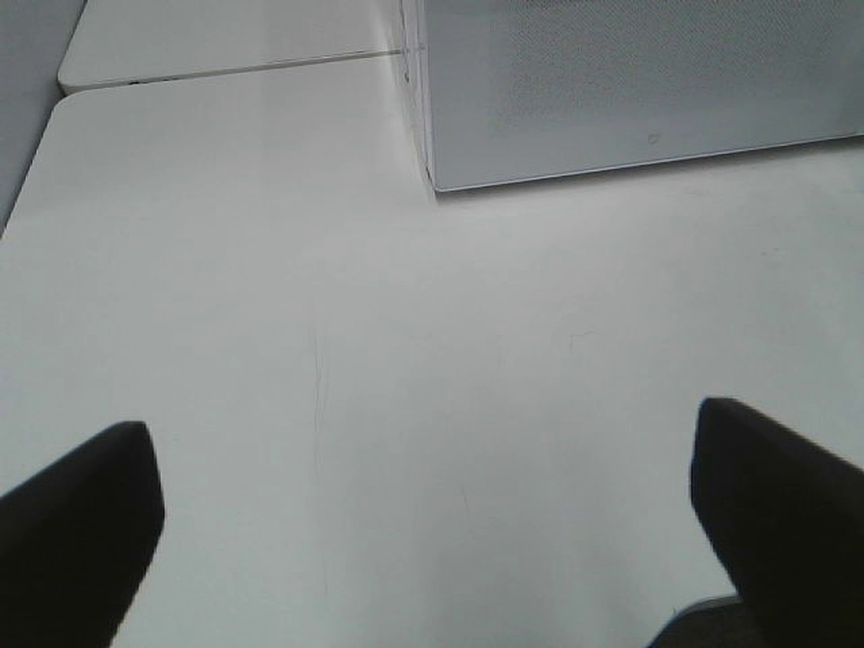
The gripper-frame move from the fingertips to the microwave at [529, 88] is 3 inches to the right, 2 inches up and 15 inches forward.
